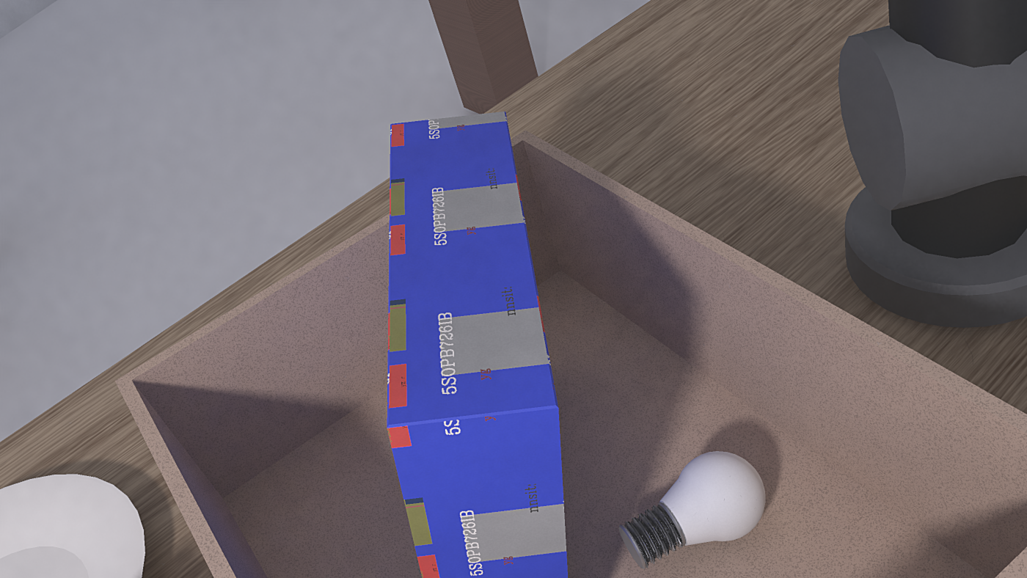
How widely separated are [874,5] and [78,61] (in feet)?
9.811

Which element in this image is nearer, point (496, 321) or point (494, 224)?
point (496, 321)

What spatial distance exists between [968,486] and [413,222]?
27.9 centimetres

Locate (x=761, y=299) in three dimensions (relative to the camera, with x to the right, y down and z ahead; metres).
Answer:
(0.127, 0.005, 0.483)

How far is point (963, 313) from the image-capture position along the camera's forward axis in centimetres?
55.7

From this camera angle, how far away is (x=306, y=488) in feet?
1.976

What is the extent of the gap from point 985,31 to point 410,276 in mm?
317

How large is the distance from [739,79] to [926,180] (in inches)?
13.74

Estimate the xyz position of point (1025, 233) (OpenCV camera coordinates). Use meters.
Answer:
(0.308, -0.033, 0.565)

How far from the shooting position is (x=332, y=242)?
803 mm

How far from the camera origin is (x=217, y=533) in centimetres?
45.7

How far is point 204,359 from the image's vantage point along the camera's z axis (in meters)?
0.559

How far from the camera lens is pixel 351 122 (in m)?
2.395

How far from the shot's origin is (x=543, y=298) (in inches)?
26.74

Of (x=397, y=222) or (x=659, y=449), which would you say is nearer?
(x=397, y=222)

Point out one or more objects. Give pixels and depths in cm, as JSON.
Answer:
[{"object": "box", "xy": [469, 358], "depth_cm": 36.4}]

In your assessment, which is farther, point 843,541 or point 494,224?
point 843,541

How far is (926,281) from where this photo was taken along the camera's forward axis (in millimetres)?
557
